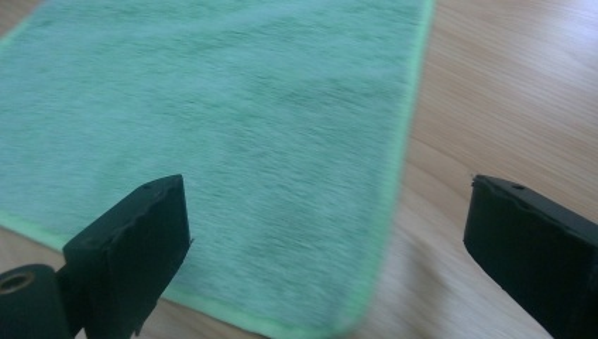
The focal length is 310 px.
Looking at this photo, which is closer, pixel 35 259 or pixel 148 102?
pixel 35 259

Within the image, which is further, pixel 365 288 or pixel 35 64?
pixel 35 64

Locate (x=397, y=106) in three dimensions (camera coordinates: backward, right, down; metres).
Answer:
(-0.155, 0.050, -0.032)

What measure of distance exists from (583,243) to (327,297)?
3.10 inches

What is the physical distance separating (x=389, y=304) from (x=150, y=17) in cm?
21.8

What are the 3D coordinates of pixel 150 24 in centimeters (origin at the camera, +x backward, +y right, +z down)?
(-19.7, -9.6, -9.3)

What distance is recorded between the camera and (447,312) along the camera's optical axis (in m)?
0.110

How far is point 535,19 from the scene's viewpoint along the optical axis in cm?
17.9

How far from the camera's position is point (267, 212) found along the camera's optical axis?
0.132 meters

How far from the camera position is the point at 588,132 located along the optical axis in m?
0.141

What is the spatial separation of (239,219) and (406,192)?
0.073 meters

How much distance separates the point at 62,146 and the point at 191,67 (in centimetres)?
7.8

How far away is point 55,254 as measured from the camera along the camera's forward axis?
0.127 m

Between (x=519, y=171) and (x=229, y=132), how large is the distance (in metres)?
0.135

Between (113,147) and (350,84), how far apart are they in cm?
12.6

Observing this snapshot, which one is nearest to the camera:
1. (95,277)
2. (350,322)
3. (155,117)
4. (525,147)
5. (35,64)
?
(95,277)

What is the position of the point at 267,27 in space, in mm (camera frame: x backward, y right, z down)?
(-189, -19, -88)

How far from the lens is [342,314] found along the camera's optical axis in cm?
11.2

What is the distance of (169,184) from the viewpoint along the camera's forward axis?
80 millimetres

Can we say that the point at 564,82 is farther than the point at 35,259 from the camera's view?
Yes

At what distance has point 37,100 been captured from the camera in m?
0.170

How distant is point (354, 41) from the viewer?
178mm

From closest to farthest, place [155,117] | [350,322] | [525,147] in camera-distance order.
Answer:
1. [350,322]
2. [525,147]
3. [155,117]
